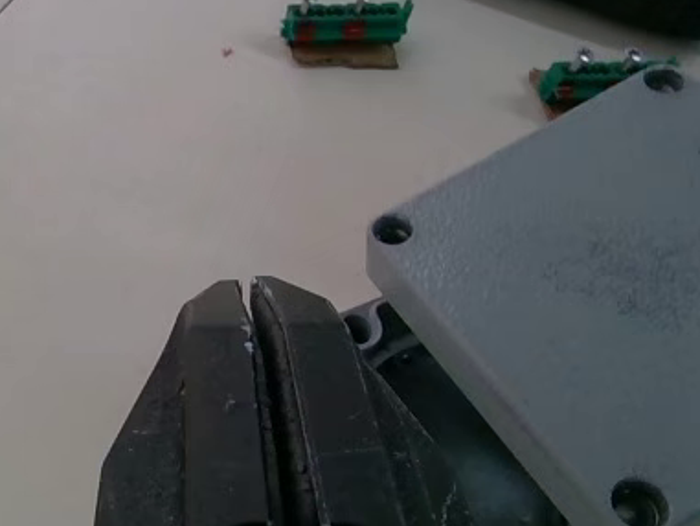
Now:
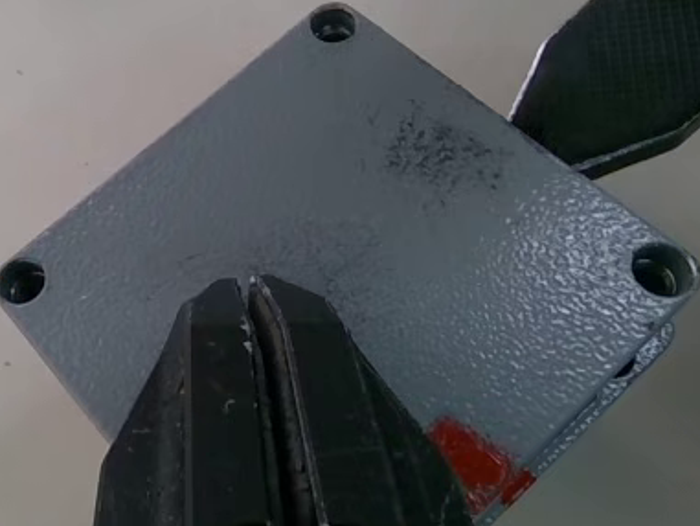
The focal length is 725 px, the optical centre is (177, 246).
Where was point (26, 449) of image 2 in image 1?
hidden
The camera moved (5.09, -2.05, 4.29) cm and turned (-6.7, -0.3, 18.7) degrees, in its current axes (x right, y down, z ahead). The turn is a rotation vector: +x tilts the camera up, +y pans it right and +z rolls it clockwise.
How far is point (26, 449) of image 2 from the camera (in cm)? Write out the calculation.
In image 1: hidden, so can't triangulate
Depth: about 13.3 cm
